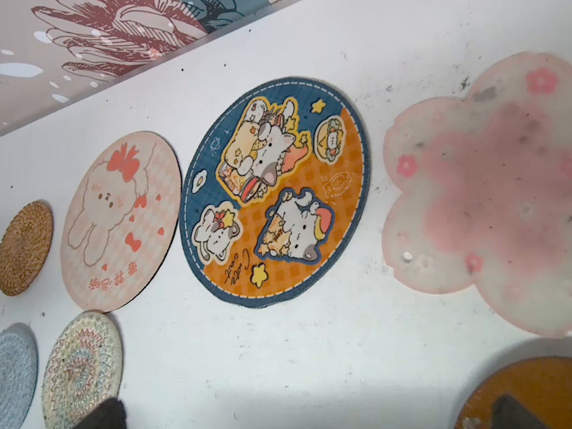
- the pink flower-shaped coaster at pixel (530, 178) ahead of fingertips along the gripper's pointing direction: 5.3 in
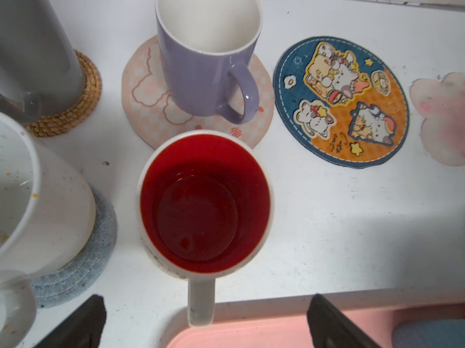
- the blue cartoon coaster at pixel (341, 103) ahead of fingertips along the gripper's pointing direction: 8.5 in
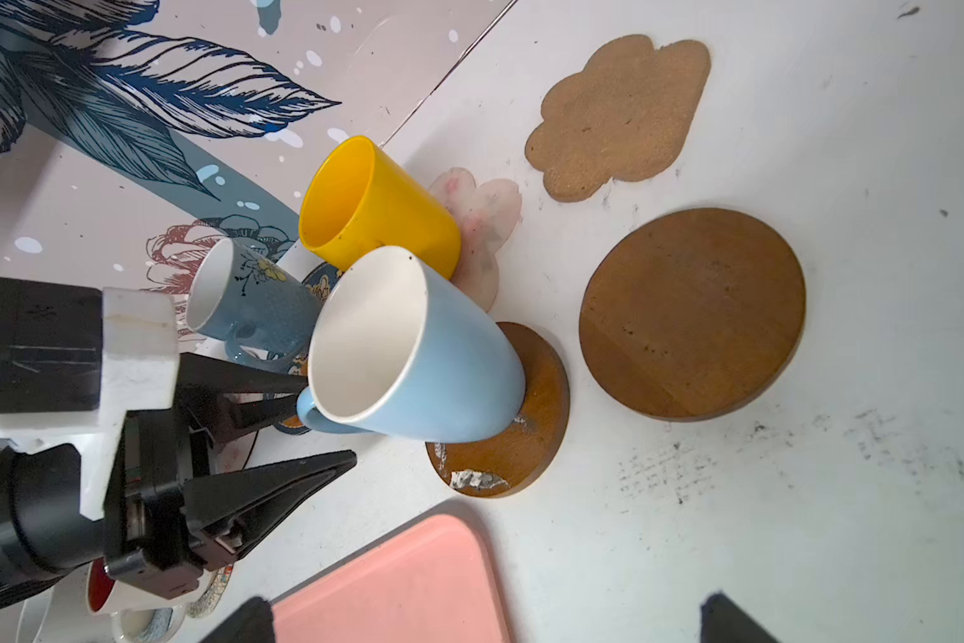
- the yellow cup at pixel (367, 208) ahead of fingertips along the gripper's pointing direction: 8.6 in
